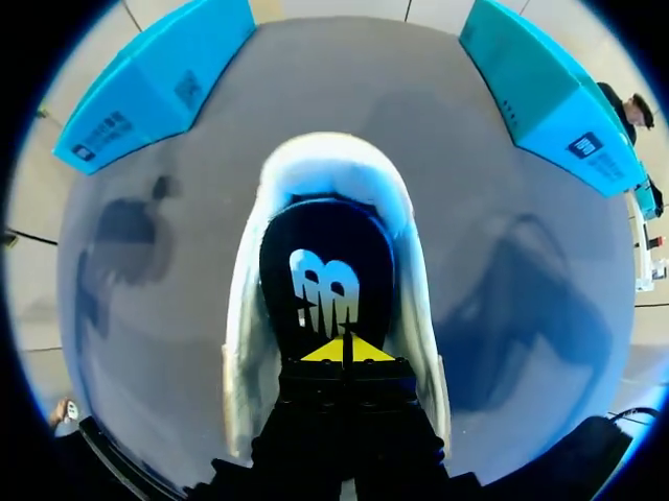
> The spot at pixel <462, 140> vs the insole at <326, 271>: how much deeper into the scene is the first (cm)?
10.5 centimeters
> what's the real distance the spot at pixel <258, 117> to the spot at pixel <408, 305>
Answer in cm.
23.2 centimeters
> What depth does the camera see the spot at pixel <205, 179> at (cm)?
17.8 centimeters
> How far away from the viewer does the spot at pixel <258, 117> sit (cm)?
18.8 centimeters
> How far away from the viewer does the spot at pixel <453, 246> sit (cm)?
17.6 centimeters
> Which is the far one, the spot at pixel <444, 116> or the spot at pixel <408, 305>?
The spot at pixel <444, 116>
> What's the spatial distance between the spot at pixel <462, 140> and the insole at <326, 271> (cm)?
21.4 centimeters
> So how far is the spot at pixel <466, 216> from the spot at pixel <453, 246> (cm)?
3.4 centimeters
